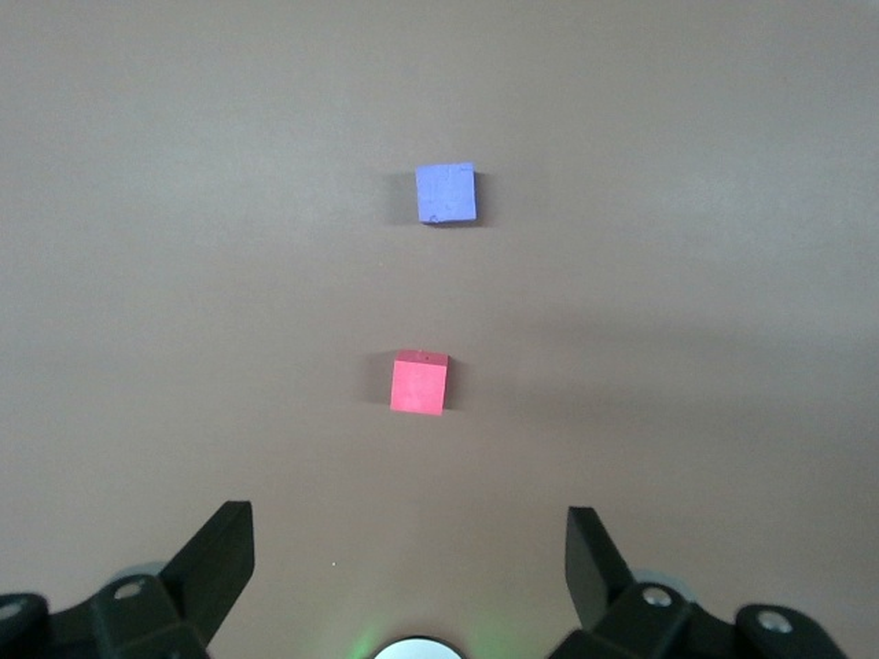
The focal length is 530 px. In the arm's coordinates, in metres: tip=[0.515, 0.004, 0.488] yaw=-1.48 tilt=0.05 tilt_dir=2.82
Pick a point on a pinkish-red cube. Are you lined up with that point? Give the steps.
Pinkish-red cube: pixel (419, 371)
Spot straight below the gripper: (443, 332)
Error right in the image ≈ -0.027 m
Error up in the image ≈ -0.037 m
Image right, in the arm's axes = (cos(yaw), sin(yaw)) = (cos(-1.48), sin(-1.48)) = (0.091, -0.996)
Image up, in the arm's axes = (-sin(yaw), cos(yaw)) = (0.996, 0.091)
Move = error right × image right + error up × image up = -0.027 × (0.091, -0.996) + (-0.037) × (0.996, 0.091) = (-0.039, 0.024) m
New position = tip + move = (0.515, 0.004) + (-0.039, 0.024) = (0.476, 0.028) m
Distance to move = √((-0.039)² + 0.024²) = 0.046 m
Lined up (within 0.02 m)? 0.046 ≥ 0.02, so no
